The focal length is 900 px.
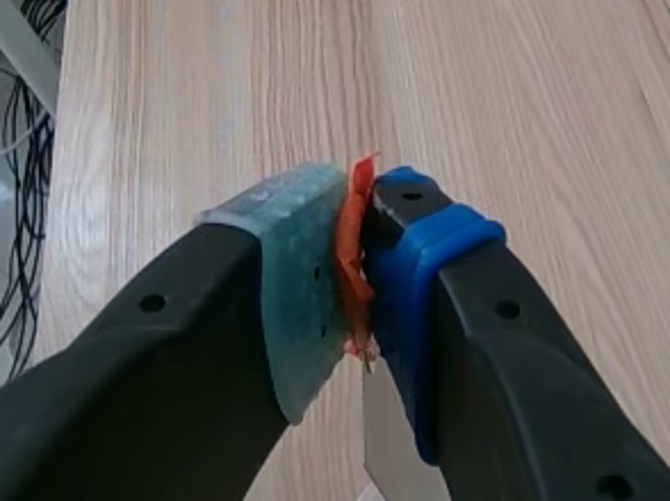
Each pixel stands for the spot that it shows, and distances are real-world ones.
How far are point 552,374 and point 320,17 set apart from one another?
1.678ft

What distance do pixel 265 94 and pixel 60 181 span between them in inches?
5.09

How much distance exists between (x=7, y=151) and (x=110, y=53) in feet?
3.510

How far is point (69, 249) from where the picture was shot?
1.689 feet

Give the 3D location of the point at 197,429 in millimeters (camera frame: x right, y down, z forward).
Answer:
(-14, 18, 95)

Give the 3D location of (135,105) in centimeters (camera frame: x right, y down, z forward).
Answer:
(-12.1, -8.9, 55.9)

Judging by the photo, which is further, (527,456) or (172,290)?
(172,290)

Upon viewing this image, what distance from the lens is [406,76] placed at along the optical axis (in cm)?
52.6

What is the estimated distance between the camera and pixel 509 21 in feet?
1.739

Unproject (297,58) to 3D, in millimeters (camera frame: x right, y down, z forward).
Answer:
(-23, -119, 551)

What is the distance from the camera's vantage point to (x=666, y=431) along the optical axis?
1.286 feet

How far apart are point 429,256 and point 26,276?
4.559ft

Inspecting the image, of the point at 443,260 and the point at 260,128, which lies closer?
the point at 443,260

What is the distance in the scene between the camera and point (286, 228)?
11.0 cm

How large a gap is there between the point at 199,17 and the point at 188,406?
52.7cm

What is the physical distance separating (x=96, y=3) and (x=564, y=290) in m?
0.376

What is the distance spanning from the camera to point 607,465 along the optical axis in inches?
2.68

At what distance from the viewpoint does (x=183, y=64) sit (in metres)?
0.568

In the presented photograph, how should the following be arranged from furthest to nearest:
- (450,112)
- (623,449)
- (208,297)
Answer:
(450,112) > (208,297) > (623,449)

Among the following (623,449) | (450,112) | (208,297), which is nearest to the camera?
(623,449)

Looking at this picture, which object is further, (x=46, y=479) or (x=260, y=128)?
(x=260, y=128)

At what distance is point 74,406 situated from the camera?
78 millimetres

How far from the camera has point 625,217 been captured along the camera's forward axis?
448mm
